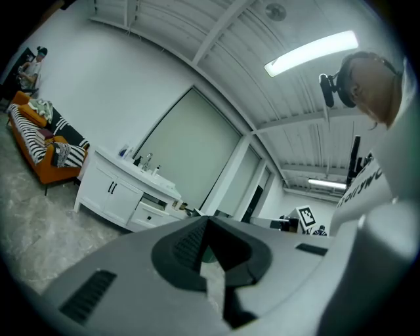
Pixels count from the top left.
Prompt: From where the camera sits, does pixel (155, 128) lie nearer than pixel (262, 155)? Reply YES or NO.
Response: YES

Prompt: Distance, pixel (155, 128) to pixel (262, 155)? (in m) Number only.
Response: 2.73

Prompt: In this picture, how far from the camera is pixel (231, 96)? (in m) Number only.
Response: 1.69

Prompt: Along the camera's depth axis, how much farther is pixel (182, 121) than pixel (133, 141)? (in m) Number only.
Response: 0.49

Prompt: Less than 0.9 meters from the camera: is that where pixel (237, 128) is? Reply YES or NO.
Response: NO

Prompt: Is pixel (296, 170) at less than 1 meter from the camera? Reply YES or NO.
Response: NO

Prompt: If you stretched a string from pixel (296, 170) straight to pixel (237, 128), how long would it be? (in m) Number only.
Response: 2.20

